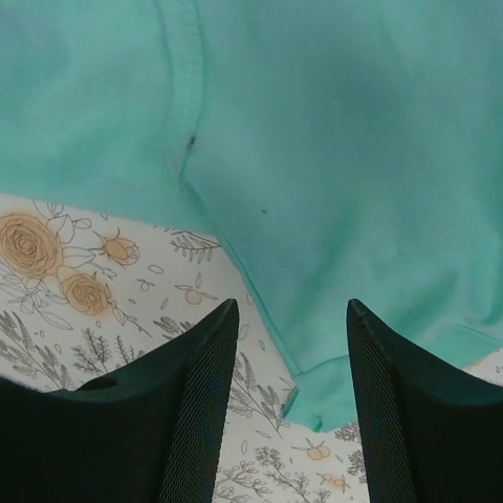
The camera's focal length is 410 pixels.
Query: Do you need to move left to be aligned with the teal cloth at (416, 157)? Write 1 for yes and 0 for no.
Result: 0
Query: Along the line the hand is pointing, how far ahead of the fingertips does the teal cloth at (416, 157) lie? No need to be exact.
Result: Still 6 cm.
